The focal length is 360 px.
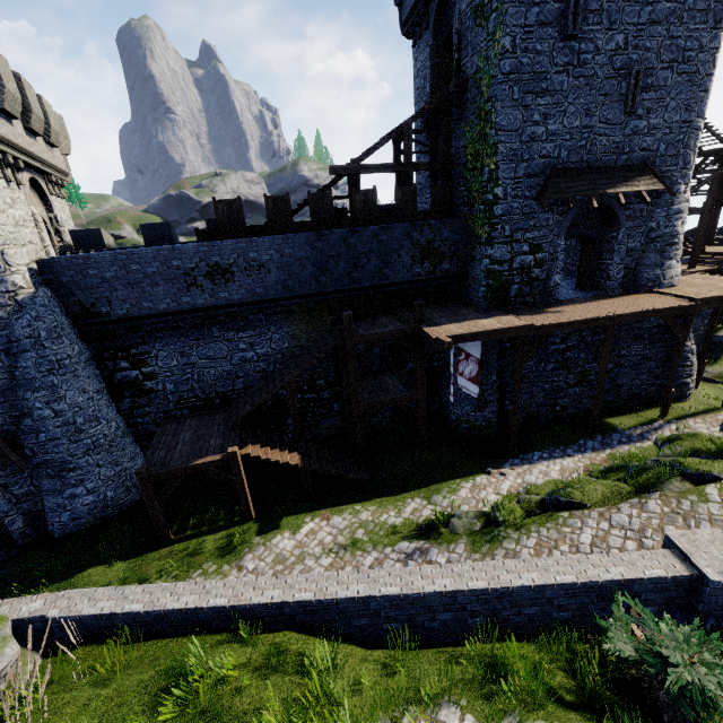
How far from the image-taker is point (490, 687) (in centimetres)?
509

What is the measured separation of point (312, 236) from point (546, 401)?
44.9 ft

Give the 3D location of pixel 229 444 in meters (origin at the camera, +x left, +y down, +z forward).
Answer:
(4.90, 3.09, 13.46)

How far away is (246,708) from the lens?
15.9ft

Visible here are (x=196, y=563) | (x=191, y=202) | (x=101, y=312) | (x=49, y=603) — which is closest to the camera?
(x=49, y=603)

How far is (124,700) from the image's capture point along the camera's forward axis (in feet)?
16.6

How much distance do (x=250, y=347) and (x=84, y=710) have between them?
13295mm

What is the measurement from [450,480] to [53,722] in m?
12.6

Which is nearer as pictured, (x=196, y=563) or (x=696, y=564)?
(x=696, y=564)

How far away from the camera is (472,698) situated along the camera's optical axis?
16.2 feet

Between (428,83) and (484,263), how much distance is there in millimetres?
10623

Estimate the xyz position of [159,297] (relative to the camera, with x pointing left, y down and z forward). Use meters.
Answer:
(8.29, -2.62, 14.87)

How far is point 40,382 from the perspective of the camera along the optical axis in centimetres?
1290

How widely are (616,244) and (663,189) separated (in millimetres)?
2606

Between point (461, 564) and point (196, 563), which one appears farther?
point (196, 563)

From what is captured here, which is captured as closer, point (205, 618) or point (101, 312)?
point (205, 618)

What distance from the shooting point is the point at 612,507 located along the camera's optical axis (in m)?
10.8

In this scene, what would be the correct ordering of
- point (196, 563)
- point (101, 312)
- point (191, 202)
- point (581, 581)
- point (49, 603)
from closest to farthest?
point (581, 581) → point (49, 603) → point (196, 563) → point (101, 312) → point (191, 202)

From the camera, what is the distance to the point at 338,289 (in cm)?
1669

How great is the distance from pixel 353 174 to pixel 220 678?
17599mm

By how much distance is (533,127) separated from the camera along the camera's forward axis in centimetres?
1437

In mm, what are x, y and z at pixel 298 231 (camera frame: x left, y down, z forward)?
(2835, -5899, 16344)

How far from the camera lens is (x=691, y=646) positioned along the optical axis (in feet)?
15.1
